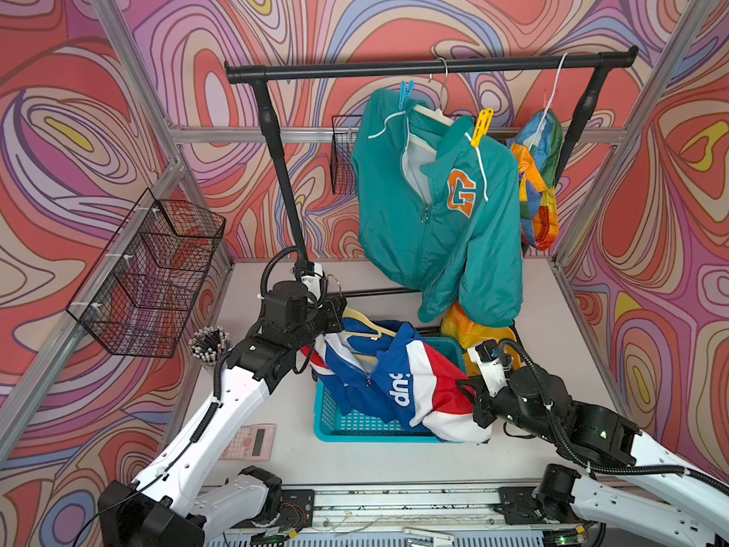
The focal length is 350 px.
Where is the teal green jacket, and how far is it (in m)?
(443, 221), 0.740 m
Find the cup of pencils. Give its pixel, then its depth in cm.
(206, 344), 81.7 cm
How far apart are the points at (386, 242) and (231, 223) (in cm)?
60.5
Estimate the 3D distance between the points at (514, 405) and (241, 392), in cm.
42.9
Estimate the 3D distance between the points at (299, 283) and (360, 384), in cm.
33.3
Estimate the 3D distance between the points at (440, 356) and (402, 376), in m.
0.11
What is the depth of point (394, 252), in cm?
82.8
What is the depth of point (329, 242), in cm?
120.8
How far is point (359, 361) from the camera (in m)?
0.80
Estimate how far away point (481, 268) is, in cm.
63.7
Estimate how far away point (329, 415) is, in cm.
83.4
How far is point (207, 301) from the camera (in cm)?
114.8
